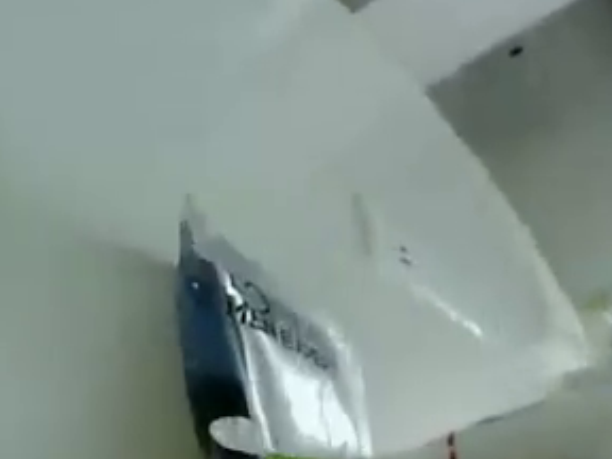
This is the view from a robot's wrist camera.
How much extra depth does the spot at x=477, y=94 have over the spot at x=130, y=457? Use m. -> 2.88 meters
What distance separates the spot at x=534, y=215 from the camera? Use m. -> 2.44 meters
I need to know if the spot at x=351, y=3 is closer than 1.3 meters to the camera. -> nope
What's the distance to the spot at x=574, y=18 from the camera position? Use m. -> 2.63 meters
Distance of the spot at x=130, y=457 relative to the spot at x=477, y=94? Use m. -> 3.31 meters
I want to know how far the spot at x=351, y=3 is from the spot at x=534, y=215. Use m. -> 1.59 meters
From this vantage point, how far off is the spot at x=37, y=115? Use m. -> 0.11 meters
